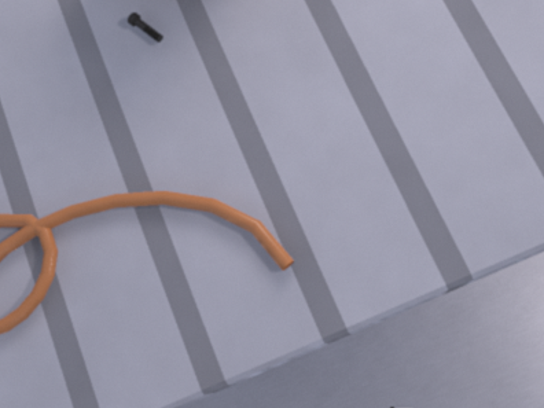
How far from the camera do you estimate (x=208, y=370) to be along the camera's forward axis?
289 mm

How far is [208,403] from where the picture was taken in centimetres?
94.6

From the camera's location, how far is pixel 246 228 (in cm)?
29.4

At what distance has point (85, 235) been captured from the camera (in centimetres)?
30.8

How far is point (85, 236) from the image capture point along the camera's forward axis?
1.012 ft

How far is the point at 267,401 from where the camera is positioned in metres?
0.94

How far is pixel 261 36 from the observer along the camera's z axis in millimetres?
315
